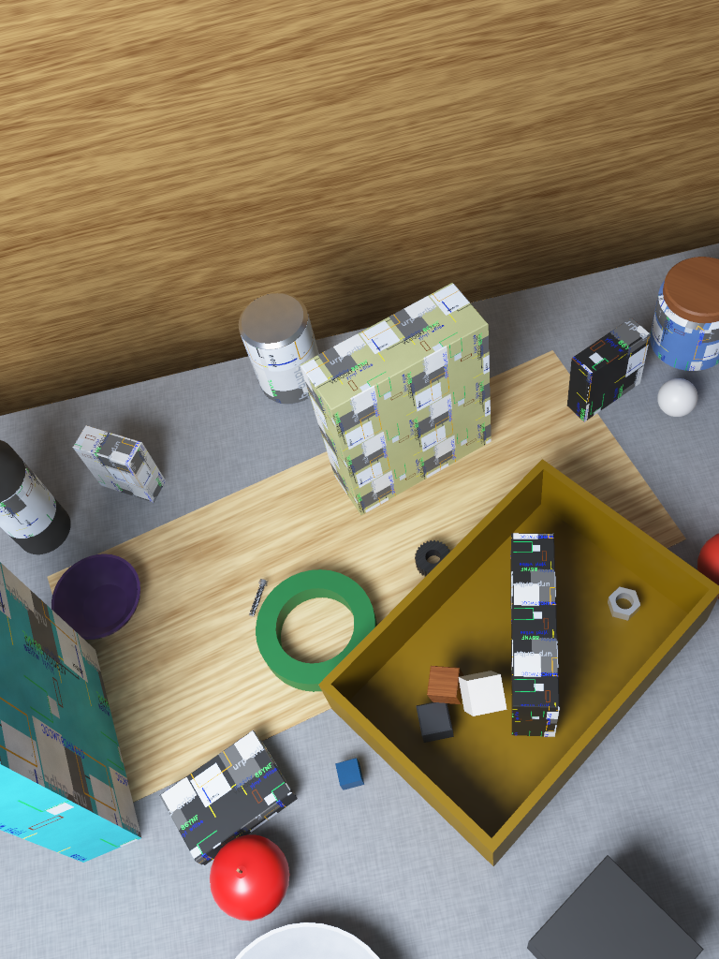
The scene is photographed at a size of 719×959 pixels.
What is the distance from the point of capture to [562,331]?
1092 millimetres

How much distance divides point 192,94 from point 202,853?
785mm

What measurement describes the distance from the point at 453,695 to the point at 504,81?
0.722 metres

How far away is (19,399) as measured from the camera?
146.0 cm

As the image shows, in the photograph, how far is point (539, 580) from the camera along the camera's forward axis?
33.38 inches

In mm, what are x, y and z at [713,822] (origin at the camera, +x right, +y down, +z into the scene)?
(300, 290, 824)

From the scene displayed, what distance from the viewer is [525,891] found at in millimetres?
817

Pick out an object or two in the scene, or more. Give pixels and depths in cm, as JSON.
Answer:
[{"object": "box", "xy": [607, 369], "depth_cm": 96.8}, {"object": "can", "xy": [278, 345], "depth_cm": 99.8}]

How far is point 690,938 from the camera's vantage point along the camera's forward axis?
720 mm

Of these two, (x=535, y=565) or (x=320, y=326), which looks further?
(x=320, y=326)

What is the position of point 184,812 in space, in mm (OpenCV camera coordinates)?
(-153, 292, 856)

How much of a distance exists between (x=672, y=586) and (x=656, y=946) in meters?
0.310

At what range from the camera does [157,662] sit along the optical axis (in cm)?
95.9

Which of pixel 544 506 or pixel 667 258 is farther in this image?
pixel 667 258

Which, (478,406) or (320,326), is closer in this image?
(478,406)

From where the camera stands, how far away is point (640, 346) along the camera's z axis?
3.202 feet

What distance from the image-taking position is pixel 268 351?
100.3 cm

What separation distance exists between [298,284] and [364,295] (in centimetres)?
10.5
